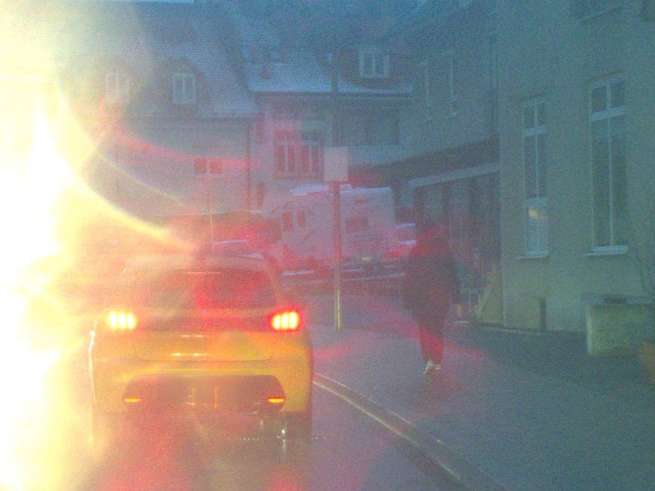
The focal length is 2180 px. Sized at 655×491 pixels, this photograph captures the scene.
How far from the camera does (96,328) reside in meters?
15.8

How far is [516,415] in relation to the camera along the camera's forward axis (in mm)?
18204

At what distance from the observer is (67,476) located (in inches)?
616

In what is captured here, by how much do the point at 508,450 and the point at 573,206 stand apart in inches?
687

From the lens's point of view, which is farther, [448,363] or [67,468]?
[448,363]

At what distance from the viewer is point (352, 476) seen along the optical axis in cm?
1571

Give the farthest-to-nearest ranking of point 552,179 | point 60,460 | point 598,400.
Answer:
1. point 552,179
2. point 598,400
3. point 60,460

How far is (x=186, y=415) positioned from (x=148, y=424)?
28cm

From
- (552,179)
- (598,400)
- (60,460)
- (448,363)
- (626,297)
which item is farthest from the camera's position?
(552,179)

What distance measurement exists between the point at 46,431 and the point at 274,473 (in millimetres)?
1669

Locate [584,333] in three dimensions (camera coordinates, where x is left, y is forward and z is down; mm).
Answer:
(-3685, 31225, 1261)

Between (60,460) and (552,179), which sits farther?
(552,179)

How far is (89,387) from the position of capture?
15834 mm

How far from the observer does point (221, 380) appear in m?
15.8

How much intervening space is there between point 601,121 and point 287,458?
643 inches

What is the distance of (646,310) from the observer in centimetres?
2576

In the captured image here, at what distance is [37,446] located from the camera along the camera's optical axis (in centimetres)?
1567

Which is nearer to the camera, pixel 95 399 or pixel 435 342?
pixel 95 399

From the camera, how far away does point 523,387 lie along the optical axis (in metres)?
21.8

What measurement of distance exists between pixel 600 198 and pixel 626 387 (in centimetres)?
1092

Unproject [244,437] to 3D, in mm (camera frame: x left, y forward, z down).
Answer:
(605, 15795, 1383)

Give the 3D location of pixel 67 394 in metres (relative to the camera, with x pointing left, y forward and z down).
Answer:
(1.86, 15.62, 1.06)

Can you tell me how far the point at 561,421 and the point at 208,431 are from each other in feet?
10.4
